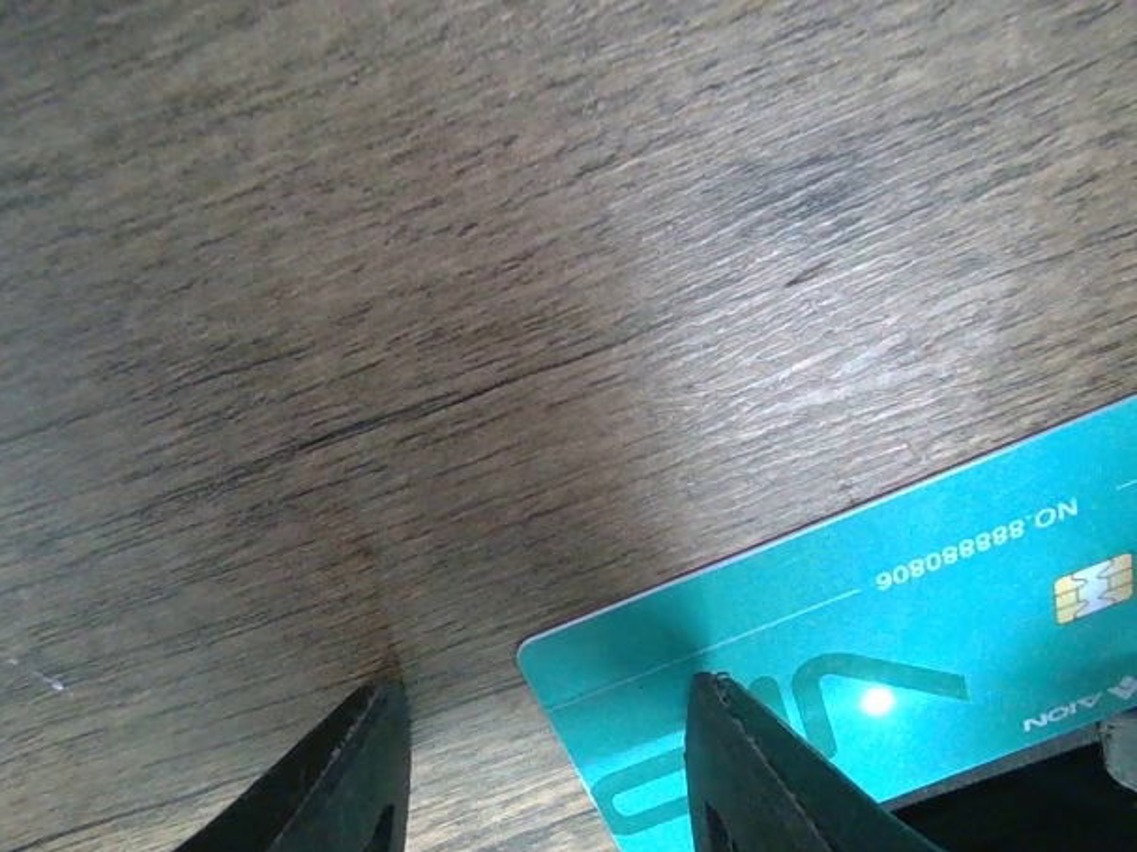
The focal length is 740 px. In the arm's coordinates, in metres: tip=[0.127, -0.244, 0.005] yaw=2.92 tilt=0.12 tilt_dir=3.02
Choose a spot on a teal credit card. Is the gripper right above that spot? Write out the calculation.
Teal credit card: pixel (946, 626)
Spot straight below the gripper: (546, 706)
Error right in the picture ≈ 0.055 m
Error up in the picture ≈ 0.008 m
Picture right, in the arm's axes = (cos(yaw), sin(yaw)) = (cos(2.92), sin(2.92)) = (-0.976, 0.220)
Picture up, in the arm's axes = (-sin(yaw), cos(yaw)) = (-0.220, -0.976)
Move = error right × picture right + error up × picture up = 0.055 × (-0.976, 0.220) + 0.008 × (-0.220, -0.976) = (-0.055, 0.004) m
New position = tip + move = (0.127, -0.244) + (-0.055, 0.004) = (0.072, -0.240) m
Distance to move = √((-0.055)² + 0.004²) = 0.055 m
Lined up (within 0.02 m)? 0.055 ≥ 0.02, so no
